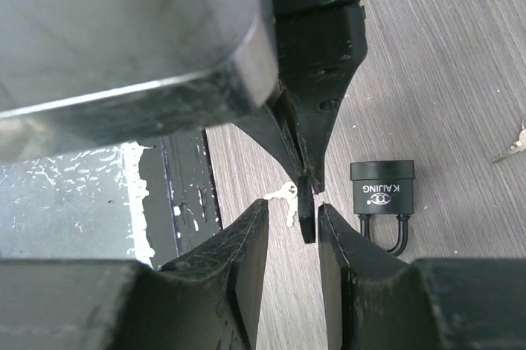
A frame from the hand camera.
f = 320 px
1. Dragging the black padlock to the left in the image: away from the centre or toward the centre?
toward the centre
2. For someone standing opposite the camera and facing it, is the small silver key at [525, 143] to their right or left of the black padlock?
left
